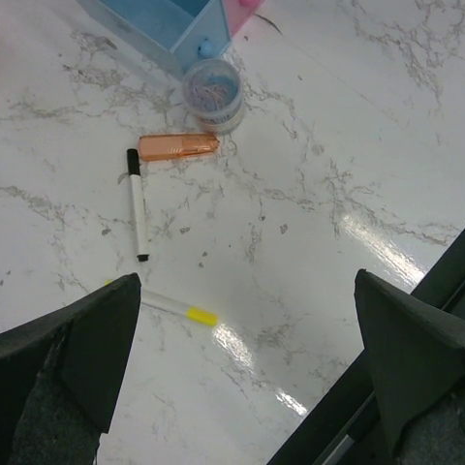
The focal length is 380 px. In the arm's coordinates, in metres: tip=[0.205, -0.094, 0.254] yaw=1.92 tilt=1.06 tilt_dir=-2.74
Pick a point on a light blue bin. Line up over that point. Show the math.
Light blue bin: at (191, 28)
Going straight down, the gripper lands at: (270, 293)
Gap right in the image ~ -0.067 m
Gap up in the image ~ 0.243 m
Image right, in the arm's axes = (cos(yaw), sin(yaw)) = (cos(1.92), sin(1.92)) = (-0.342, 0.940)
Image up, in the arm's axes = (-sin(yaw), cos(yaw)) = (-0.940, -0.342)
Move = gap right * image right + gap up * image up = -0.067 * (-0.342, 0.940) + 0.243 * (-0.940, -0.342) = (-0.206, -0.146) m
Goal = tip + move = (0.205, -0.094) + (-0.206, -0.146) = (-0.001, -0.240) m
Distance to move = sqrt((-0.206)**2 + (-0.146)**2) = 0.252 m
Lined up to begin with (within 0.02 m)? 0.252 >= 0.02, so no
